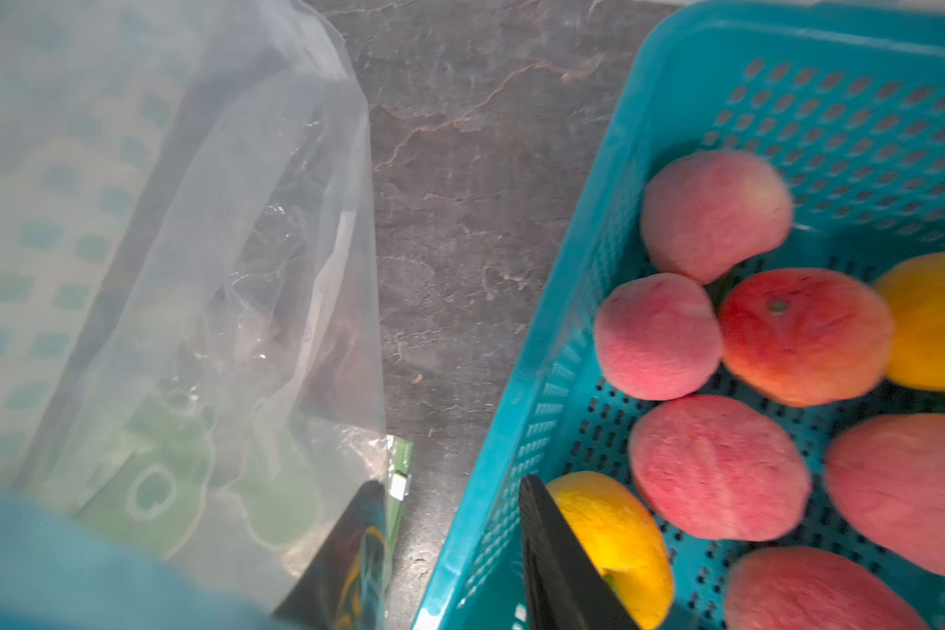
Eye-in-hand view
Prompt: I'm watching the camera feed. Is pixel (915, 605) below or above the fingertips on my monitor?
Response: below

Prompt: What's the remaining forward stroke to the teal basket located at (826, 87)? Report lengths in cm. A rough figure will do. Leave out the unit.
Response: 13

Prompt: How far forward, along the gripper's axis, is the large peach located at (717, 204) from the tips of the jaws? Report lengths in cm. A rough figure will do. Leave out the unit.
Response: 13

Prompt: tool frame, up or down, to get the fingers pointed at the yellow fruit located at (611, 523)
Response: down

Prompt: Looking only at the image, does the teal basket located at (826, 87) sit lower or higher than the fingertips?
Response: higher

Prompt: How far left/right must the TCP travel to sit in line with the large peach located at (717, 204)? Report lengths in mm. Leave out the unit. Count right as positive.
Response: +141

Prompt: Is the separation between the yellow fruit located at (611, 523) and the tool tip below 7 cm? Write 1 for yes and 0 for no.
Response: 0

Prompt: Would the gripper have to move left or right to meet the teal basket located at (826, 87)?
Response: right

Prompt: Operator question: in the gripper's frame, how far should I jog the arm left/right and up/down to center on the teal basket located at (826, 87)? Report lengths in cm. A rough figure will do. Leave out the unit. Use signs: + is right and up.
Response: [+18, +10]

